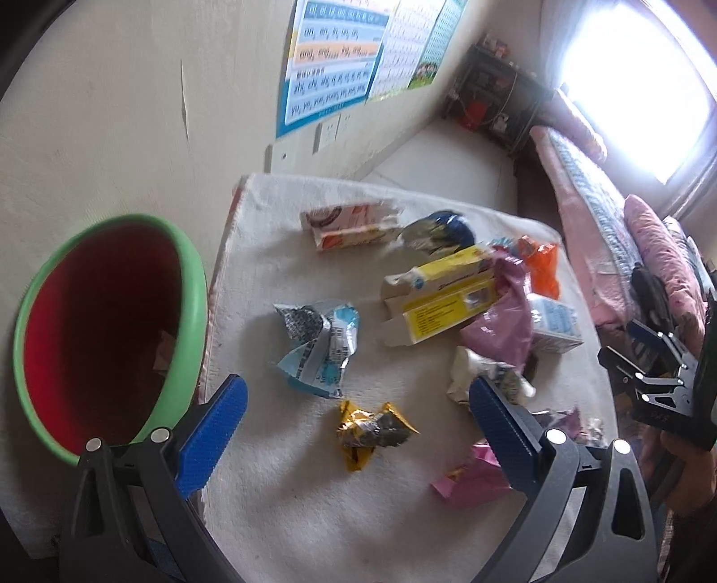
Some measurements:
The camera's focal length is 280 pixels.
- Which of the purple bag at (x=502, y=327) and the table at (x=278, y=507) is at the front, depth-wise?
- the table
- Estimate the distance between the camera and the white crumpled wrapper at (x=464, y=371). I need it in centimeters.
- roughly 20.6 cm
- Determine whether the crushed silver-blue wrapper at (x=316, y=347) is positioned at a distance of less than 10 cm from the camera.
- nope
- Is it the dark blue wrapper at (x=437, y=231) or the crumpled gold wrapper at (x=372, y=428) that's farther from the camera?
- the dark blue wrapper
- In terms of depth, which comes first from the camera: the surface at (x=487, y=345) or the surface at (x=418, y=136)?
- the surface at (x=487, y=345)
